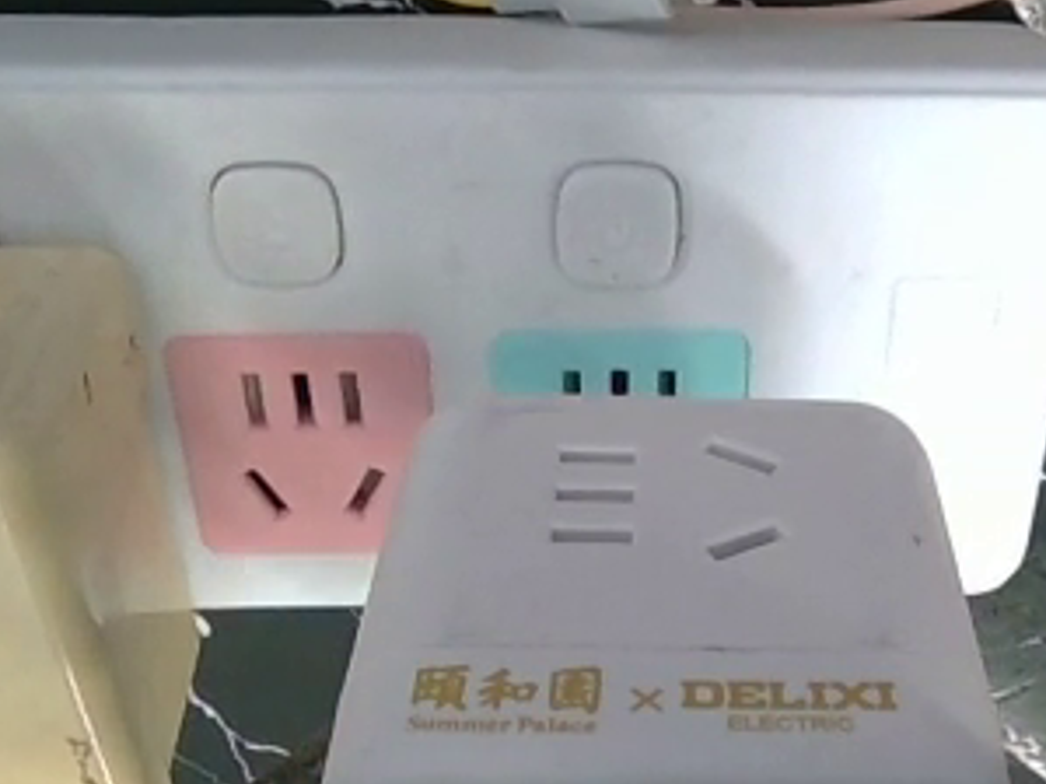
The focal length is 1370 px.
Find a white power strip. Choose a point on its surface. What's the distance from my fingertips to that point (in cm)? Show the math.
Where the fingertips would meet: at (680, 736), depth ≈ 14.9 cm
White power strip: at (851, 211), depth ≈ 17.1 cm
Forward = object depth − fingertip depth = 17.1 − 14.9 = 2.2 cm
Right of the fingertips ≈ 2.1 cm
Down from the fingertips ≈ -6.3 cm
Total distance = √(forward² + right² + down²) = √(2.2² + 2.1² + (-6.3)²) = 7.0 cm
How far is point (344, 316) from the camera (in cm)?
17.3
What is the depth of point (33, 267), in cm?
15.7
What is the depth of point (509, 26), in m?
0.168
